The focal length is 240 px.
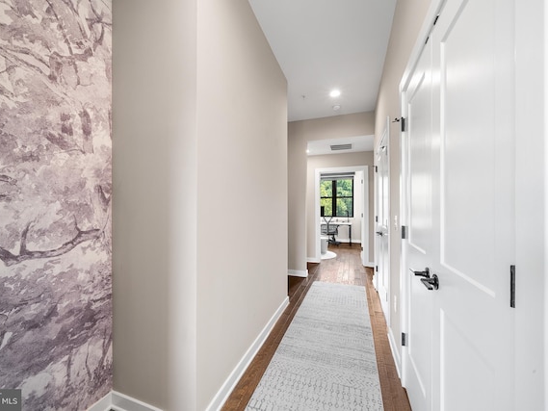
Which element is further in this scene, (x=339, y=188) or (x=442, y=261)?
(x=339, y=188)

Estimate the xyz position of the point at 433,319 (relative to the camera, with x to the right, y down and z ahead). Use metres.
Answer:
(0.71, 0.51, 1.12)

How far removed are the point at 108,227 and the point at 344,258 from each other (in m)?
5.16

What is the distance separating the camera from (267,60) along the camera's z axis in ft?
7.72

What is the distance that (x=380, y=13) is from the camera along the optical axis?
2.04 m

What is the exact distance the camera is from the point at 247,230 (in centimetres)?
189

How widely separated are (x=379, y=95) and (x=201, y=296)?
10.5 ft

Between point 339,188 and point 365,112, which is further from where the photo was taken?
point 339,188

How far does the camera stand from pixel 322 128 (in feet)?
14.2

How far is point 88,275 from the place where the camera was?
131 centimetres

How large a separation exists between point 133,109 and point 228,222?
34.7 inches

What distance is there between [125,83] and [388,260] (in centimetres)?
261

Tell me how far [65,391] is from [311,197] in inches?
188

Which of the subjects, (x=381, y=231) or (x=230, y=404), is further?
(x=381, y=231)

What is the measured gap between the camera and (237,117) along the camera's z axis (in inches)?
68.0

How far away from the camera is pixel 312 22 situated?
213 cm

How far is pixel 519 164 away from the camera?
1.80ft

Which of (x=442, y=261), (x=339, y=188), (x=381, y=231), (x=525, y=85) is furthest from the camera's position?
(x=339, y=188)

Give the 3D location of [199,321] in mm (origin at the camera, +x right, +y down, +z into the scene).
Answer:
(-404, 629, 1286)

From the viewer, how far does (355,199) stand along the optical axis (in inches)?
328

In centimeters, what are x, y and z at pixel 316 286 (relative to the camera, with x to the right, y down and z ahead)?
(63, 124, 373)

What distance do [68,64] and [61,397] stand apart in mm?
1724

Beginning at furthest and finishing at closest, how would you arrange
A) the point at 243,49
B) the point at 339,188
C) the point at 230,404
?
the point at 339,188 → the point at 243,49 → the point at 230,404
